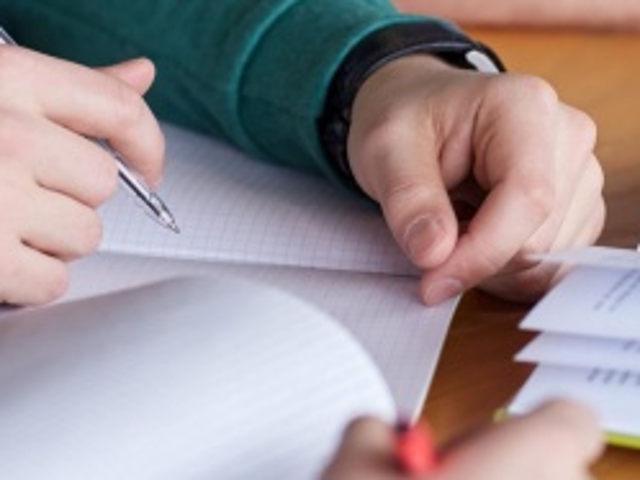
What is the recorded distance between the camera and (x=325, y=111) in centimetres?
108

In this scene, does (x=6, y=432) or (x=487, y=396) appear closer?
(x=6, y=432)

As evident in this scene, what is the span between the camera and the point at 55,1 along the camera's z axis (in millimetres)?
1276

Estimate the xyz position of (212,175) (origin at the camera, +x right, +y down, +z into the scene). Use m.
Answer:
(-0.06, -0.03, 1.13)

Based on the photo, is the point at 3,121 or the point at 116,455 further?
the point at 3,121

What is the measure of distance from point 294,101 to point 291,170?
0.06m

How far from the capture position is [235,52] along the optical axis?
3.75ft

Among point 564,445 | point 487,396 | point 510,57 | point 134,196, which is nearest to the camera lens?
point 564,445

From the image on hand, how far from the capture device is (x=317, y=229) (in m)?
1.05

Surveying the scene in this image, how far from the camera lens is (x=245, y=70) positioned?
1.14 meters

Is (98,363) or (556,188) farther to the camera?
(556,188)

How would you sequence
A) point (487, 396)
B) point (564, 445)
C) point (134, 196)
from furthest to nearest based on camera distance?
point (134, 196)
point (487, 396)
point (564, 445)

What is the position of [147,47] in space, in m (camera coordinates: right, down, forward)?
(-0.10, -0.11, 1.22)

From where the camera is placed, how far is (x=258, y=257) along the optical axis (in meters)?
1.02

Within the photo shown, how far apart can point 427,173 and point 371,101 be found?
0.08 m

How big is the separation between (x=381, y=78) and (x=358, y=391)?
34 cm

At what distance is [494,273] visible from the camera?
0.96m

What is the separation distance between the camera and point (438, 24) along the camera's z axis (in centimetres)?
110

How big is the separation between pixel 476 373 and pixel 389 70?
0.70 ft

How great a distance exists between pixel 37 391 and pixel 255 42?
44cm

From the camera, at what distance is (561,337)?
34.6 inches

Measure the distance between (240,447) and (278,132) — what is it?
1.33 feet

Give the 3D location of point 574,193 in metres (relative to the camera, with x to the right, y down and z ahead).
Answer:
(0.12, -0.02, 1.00)
